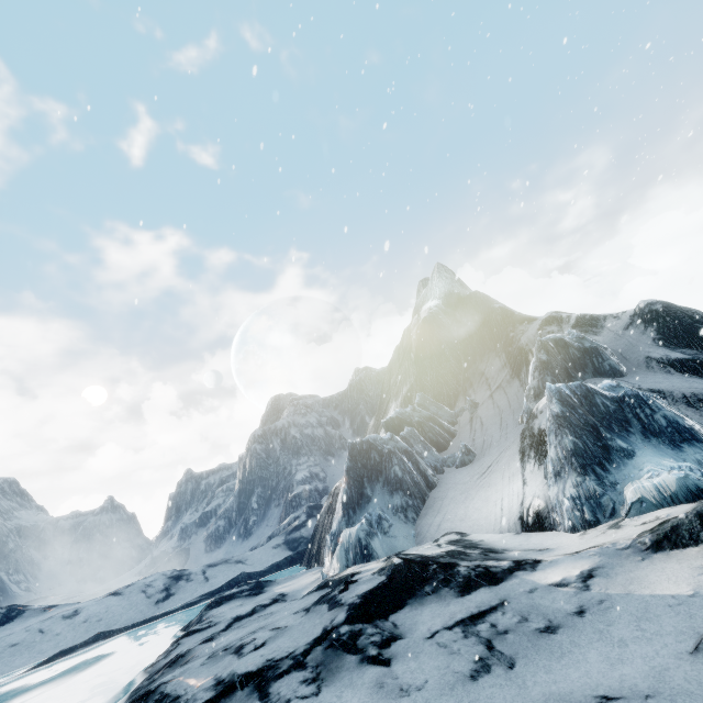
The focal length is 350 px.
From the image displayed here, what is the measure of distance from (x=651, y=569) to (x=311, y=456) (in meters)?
61.7

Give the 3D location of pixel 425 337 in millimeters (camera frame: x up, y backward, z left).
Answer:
(1780, -45562, -9611)

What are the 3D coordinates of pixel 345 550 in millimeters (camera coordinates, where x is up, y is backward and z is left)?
(-10989, -19375, 333)

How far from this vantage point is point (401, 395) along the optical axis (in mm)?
41219

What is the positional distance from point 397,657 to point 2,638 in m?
37.8

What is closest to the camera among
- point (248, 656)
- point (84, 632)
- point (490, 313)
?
point (248, 656)

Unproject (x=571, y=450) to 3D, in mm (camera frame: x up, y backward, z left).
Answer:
(-4322, -15281, -9575)

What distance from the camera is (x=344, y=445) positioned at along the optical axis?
69.1 m

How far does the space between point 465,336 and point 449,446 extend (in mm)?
18005

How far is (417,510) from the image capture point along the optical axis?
21.2 m

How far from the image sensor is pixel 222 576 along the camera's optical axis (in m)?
35.1

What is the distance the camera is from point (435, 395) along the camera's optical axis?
38500mm

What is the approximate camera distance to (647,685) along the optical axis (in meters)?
4.75

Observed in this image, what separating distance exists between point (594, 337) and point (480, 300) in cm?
1788

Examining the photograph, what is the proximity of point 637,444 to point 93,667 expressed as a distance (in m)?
28.5

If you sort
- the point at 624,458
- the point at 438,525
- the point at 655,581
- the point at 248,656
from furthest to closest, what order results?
the point at 438,525 > the point at 624,458 > the point at 248,656 > the point at 655,581

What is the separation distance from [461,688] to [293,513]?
49.9 metres

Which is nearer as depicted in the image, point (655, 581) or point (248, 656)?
point (655, 581)

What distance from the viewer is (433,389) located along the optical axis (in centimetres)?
3934

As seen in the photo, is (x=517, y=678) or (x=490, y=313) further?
(x=490, y=313)

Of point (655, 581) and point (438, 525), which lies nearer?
point (655, 581)

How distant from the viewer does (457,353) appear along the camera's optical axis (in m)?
41.9

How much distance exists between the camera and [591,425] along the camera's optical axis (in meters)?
16.3
